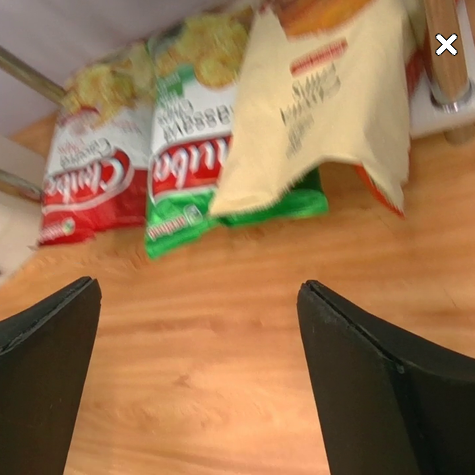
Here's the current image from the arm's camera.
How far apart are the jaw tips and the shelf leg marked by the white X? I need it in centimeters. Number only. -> 26.4
